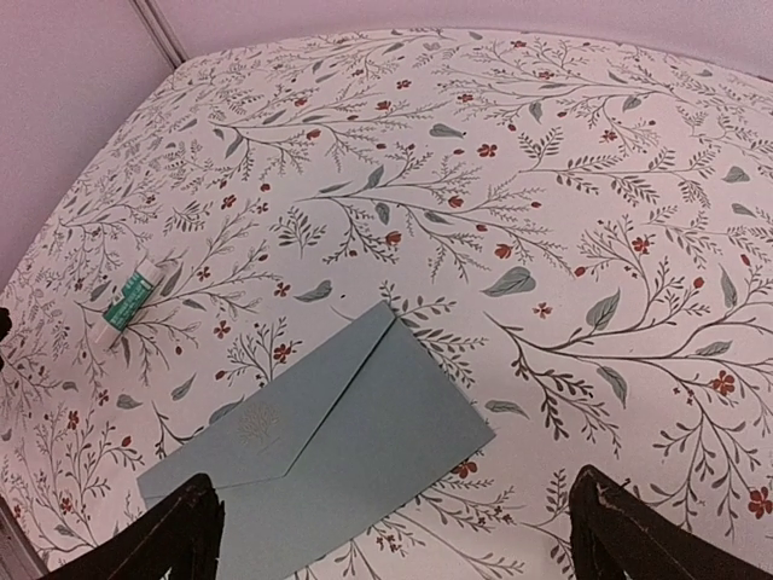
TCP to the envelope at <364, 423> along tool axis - 110 millimetres
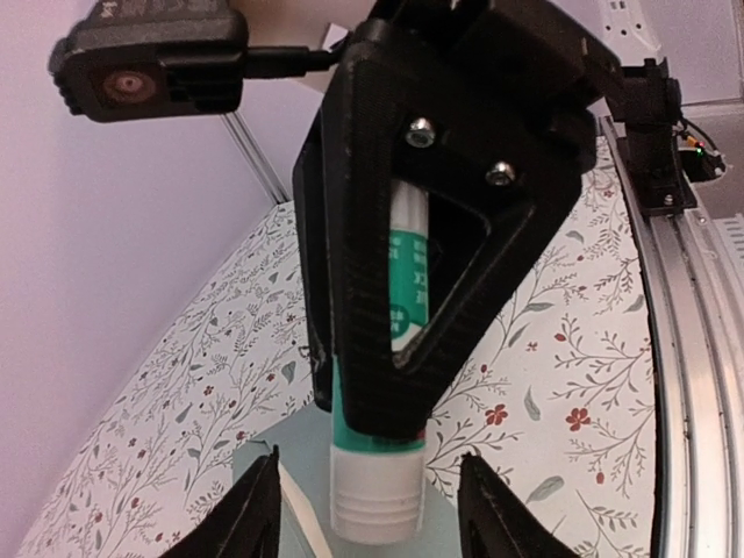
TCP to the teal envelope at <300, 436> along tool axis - 181 millimetres
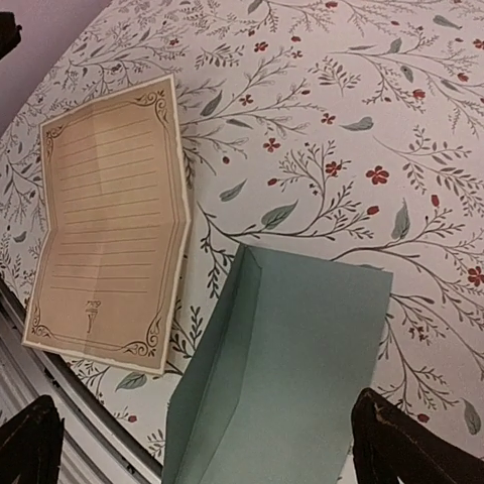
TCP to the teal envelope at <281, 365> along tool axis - 100 millimetres
